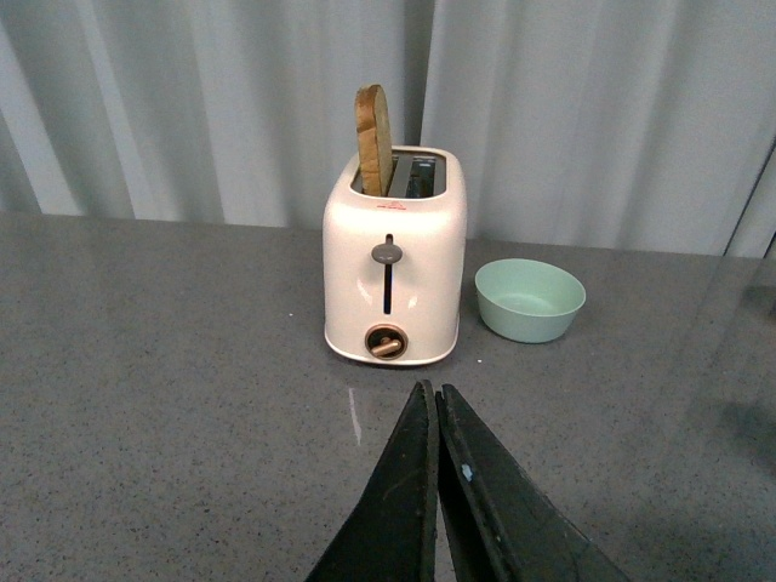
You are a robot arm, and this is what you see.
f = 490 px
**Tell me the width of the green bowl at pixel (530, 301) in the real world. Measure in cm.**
approximately 11.4 centimeters

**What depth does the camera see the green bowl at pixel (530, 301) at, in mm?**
approximately 586 millimeters

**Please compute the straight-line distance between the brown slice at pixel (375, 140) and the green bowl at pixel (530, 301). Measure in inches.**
approximately 11.0 inches

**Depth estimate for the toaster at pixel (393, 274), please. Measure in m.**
approximately 0.404 meters

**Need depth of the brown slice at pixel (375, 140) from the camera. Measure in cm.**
approximately 43.3 centimeters

